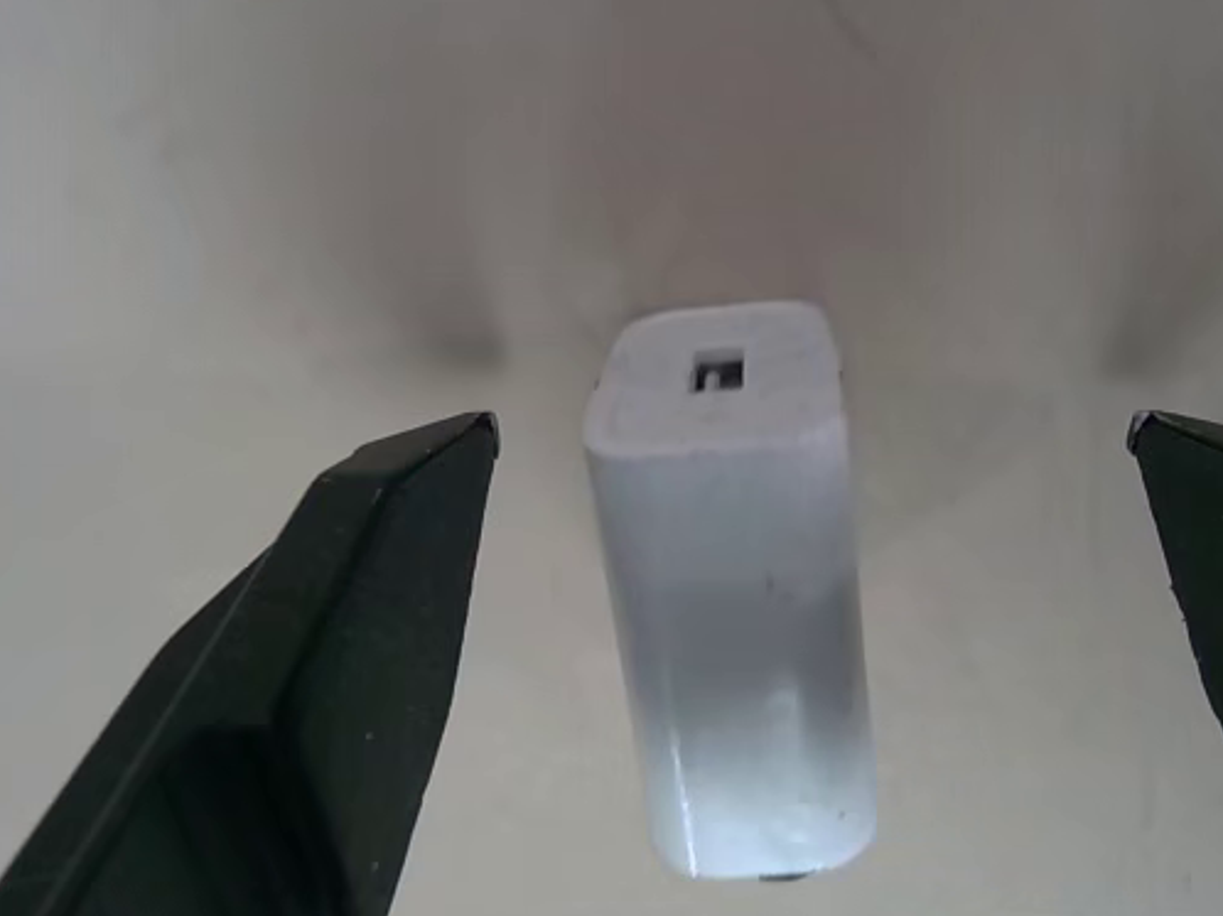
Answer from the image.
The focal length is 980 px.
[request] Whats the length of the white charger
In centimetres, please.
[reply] About 6 cm
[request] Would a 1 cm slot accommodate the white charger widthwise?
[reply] No
